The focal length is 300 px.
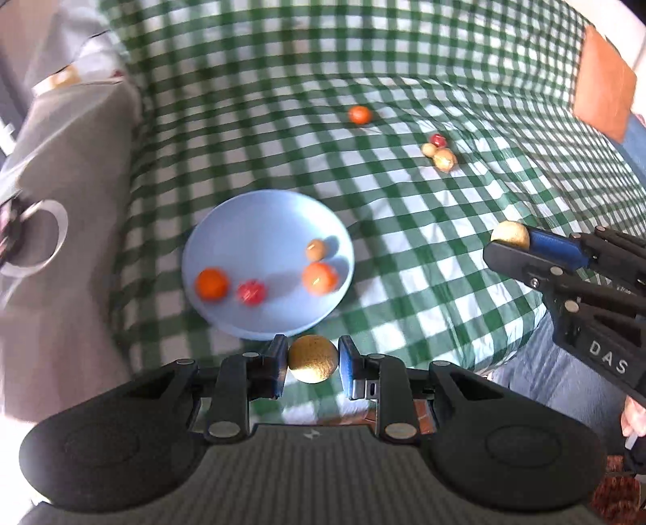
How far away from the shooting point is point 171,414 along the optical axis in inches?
2.39

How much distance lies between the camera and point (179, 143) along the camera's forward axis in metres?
0.449

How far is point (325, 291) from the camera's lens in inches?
12.57

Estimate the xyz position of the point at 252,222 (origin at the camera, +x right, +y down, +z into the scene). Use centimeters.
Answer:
(-7.8, -5.9, 37.1)

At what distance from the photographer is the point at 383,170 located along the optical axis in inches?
17.50

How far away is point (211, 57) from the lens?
0.461m

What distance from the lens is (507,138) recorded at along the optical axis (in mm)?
503

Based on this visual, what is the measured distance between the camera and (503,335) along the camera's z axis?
32.7 centimetres

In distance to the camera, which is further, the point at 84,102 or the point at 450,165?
the point at 450,165

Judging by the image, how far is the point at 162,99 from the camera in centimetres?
48.2

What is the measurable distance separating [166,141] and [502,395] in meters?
0.562

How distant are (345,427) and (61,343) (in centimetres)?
25.6

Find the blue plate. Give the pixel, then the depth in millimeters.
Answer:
(226, 226), 360 millimeters

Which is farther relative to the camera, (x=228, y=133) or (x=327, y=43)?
(x=327, y=43)

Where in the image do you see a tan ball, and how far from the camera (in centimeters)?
[313, 358], 13.3 centimeters

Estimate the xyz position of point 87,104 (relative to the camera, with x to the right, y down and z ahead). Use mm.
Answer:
(-322, -234, 285)

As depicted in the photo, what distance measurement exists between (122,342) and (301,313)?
0.688 ft

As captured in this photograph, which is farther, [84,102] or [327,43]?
[327,43]

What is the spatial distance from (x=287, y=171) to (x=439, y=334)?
0.309 metres
